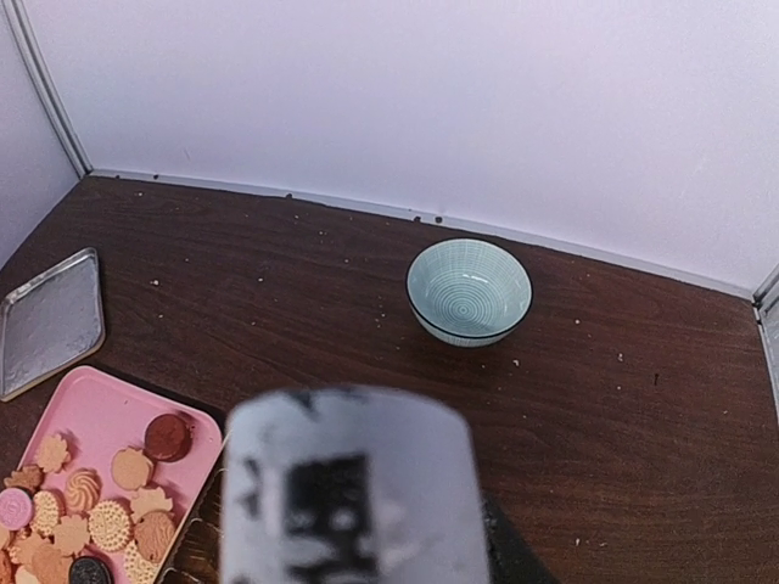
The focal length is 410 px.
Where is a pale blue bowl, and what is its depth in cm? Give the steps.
Pixel: (469, 288)
Opposite edges: (408, 293), (531, 293)
Size in the image = 531 - 408 = 123 px
Actual size ~ 10.9 cm
Depth = focal length * actual size / size in the image = 410 * 10.9 / 123 = 36.3 cm
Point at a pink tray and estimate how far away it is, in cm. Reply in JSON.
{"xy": [99, 413], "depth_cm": 32.8}
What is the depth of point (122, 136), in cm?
56.0
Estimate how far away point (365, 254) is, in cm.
45.9
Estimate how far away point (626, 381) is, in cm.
35.3
